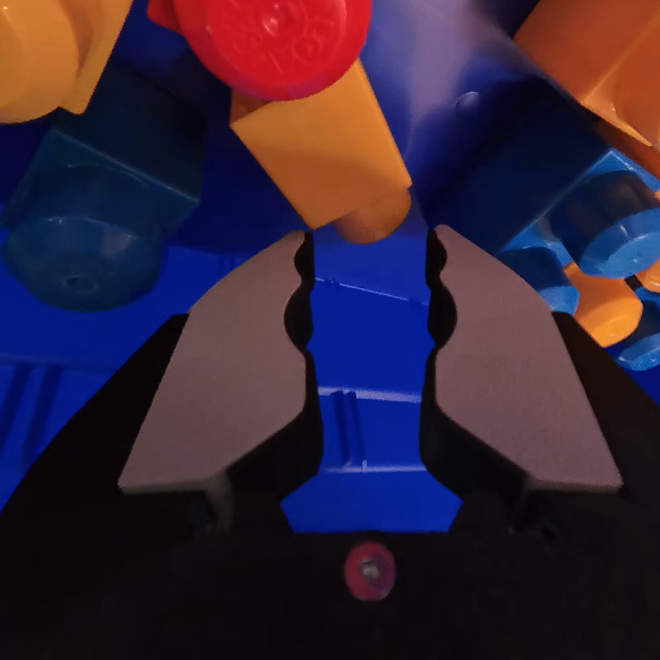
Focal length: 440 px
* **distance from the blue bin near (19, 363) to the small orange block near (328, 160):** 9.5 cm
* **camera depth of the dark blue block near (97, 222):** 8.3 cm
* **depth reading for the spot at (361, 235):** 12.7 cm
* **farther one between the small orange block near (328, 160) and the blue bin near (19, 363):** the blue bin
